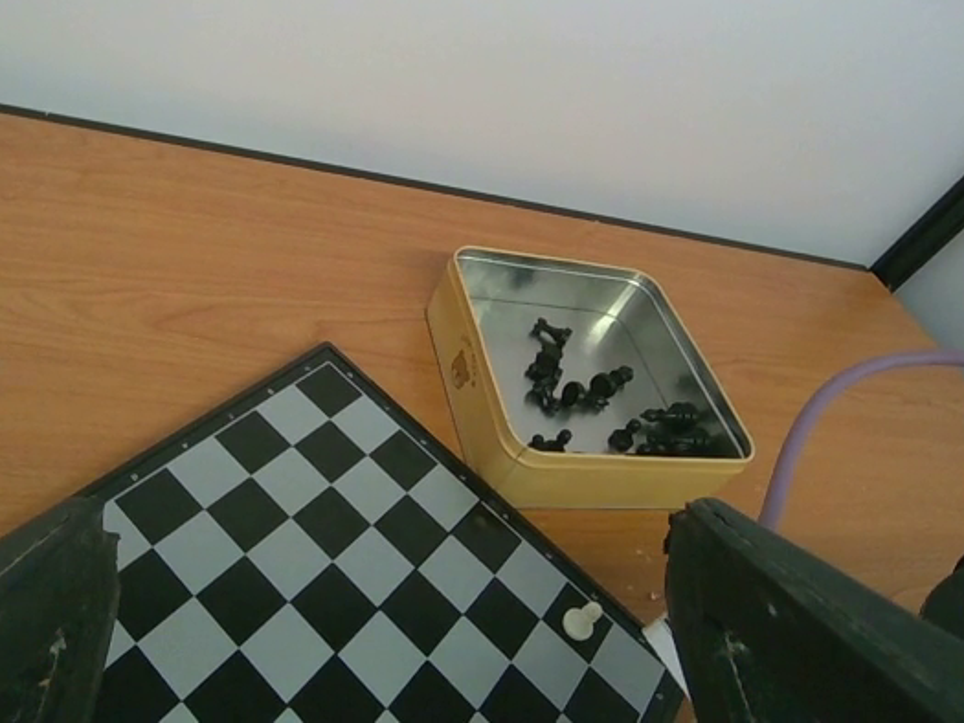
[request] up or down in the cam view to aim at the white pawn seen at (582, 622)
1: up
2: down
[reply] 2
[request] is the white pawn seen at (582, 622) more right than the gripper fingers
1: No
2: Yes
[reply] 2
[request] How far in front of the end effector tip, along its axis, is the white pawn seen at (582, 622)?
1: 30.9 cm
2: 19.6 cm
3: 12.4 cm
[reply] 2
